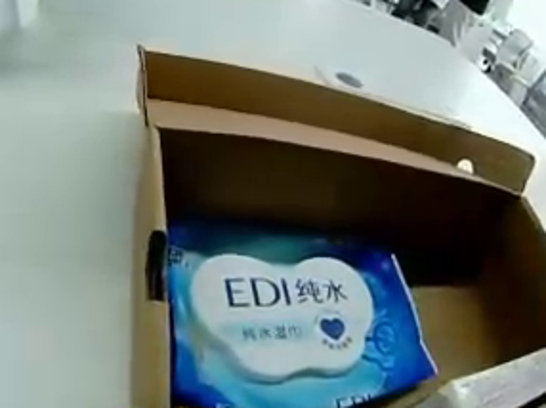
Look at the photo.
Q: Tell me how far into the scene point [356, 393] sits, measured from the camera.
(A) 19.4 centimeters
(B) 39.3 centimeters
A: (A) 19.4 centimeters
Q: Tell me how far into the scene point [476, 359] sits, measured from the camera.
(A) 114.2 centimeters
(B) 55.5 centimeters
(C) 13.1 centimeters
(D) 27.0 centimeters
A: (D) 27.0 centimeters
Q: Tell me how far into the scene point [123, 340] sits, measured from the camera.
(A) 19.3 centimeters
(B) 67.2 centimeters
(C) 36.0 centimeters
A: (A) 19.3 centimeters
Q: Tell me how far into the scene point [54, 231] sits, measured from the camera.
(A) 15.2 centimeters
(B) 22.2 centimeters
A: (B) 22.2 centimeters
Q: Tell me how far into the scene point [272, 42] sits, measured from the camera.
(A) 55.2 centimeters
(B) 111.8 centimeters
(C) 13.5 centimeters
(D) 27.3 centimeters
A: (A) 55.2 centimeters
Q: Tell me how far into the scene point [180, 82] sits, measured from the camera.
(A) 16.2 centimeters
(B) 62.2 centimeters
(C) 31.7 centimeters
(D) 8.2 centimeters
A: (C) 31.7 centimeters
